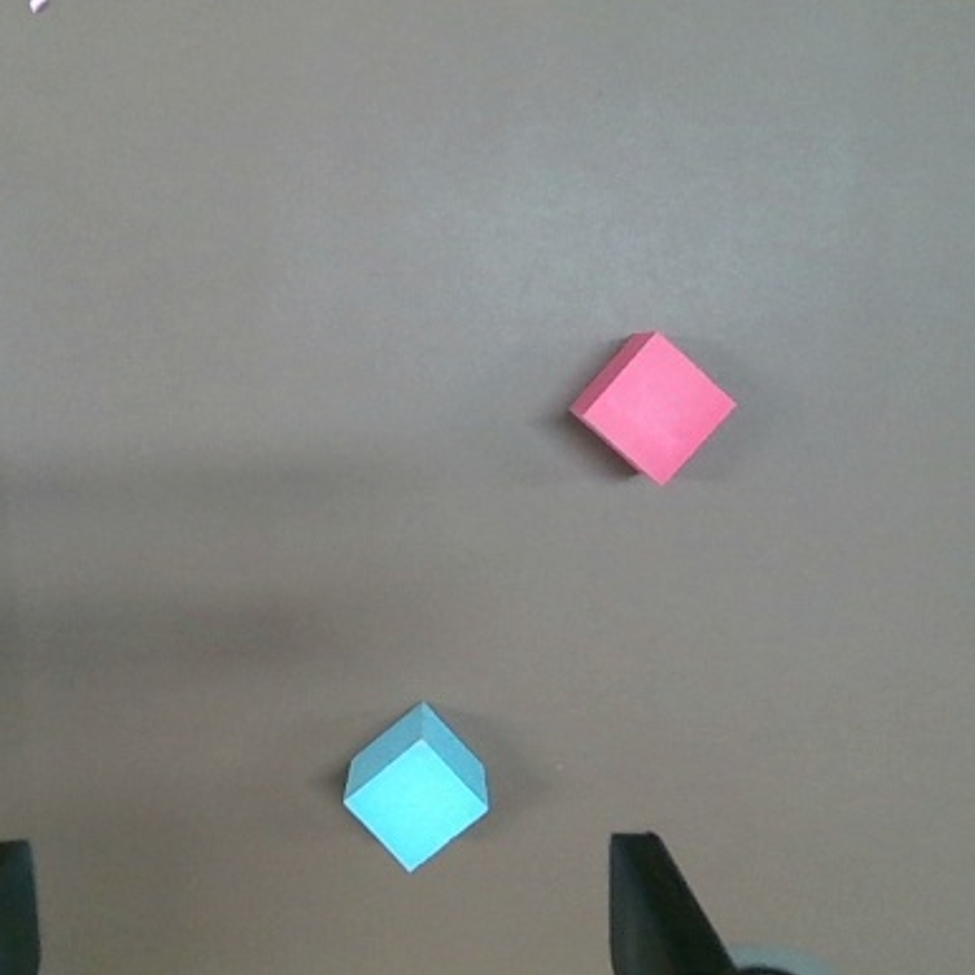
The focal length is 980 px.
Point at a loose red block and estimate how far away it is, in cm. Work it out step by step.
Location: (657, 402)
Edges: (614, 449), (692, 361)
Size in the image = √((692 - 614)² + (449 - 361)²) = 118 px
True size ≈ 6.2 cm
Distance from the camera = focal length × true size / size in the image = 980 × 6.2 / 118 = 51.5 cm
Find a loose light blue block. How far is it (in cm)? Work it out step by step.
Location: (418, 786)
Edges: (368, 830), (465, 745)
Size in the image = √((465 - 368)² + (830 - 745)²) = 129 px
True size ≈ 7.8 cm
Distance from the camera = focal length × true size / size in the image = 980 × 7.8 / 129 = 59.3 cm
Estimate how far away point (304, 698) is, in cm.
61.5
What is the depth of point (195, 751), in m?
0.623
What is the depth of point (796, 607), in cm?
59.5
